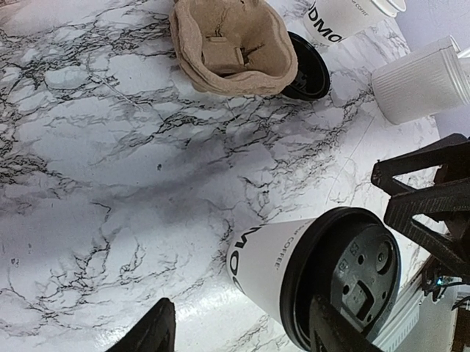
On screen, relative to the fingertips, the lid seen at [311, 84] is higher.
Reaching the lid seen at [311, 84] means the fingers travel 8.2 cm to the right, 7.8 cm up and 22.8 cm forward.
